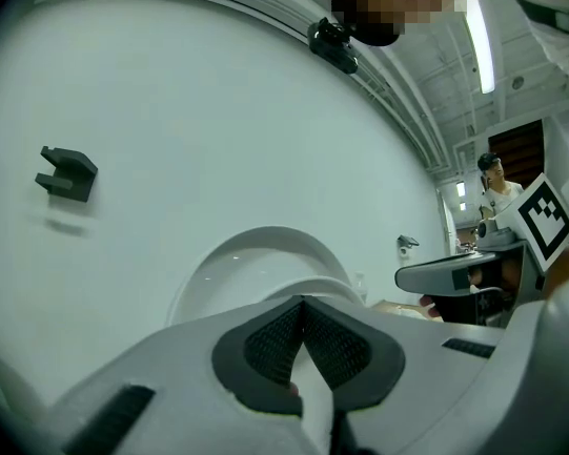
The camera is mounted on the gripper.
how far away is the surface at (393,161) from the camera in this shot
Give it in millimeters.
1269 millimeters.
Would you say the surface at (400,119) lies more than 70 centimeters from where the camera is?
Yes.
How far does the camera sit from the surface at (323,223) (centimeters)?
64.9 centimeters.
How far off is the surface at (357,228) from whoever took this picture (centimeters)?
76.9 centimeters.
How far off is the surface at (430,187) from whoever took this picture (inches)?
88.7 inches.
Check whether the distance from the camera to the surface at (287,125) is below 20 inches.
No.
